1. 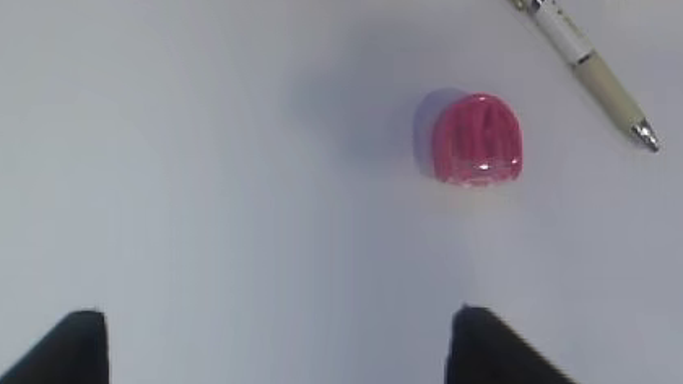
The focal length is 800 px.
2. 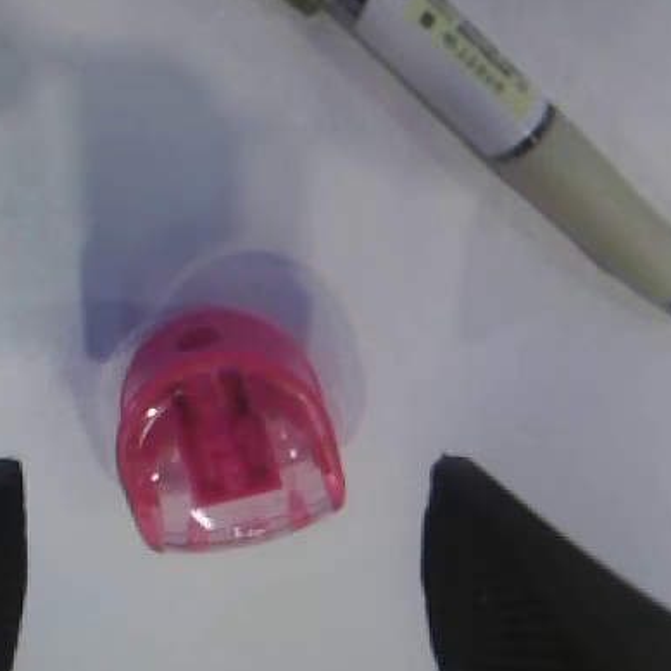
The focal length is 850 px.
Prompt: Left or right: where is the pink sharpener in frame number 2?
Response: left

